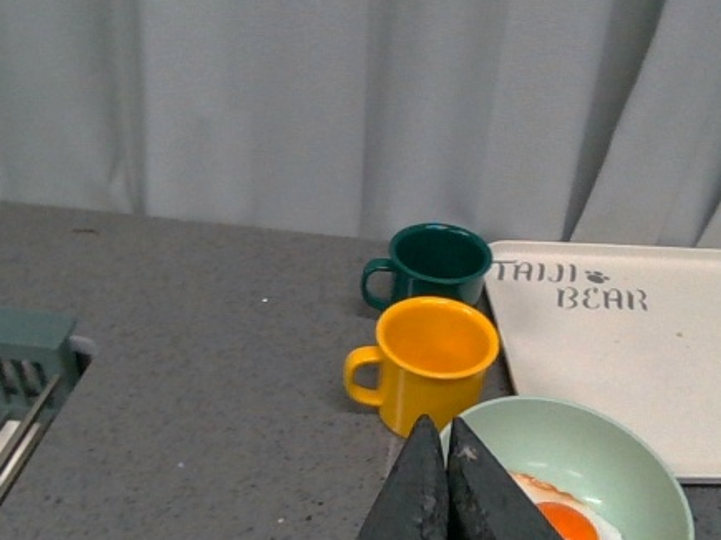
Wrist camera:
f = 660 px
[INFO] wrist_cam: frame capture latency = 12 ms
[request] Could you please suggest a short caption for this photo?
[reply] Two colourful mugs sit beside a pale green bowl and a cream tray in front of a curtain.
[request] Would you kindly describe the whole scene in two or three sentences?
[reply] A dark green mug and a yellow mug stand on a grey surface in front of a pale grey curtain. To their right are a cream tray with lettering and a light green bowl holding what looks like a fried egg. Dark gripper fingers reach in from the bottom, and part of a green rack-like object shows at the left edge.
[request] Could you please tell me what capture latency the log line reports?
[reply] The log line reports a frame capture latency of 12 ms.
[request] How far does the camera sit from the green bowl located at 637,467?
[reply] Looks like 13.9 inches.
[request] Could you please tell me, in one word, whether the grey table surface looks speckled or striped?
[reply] Speckled
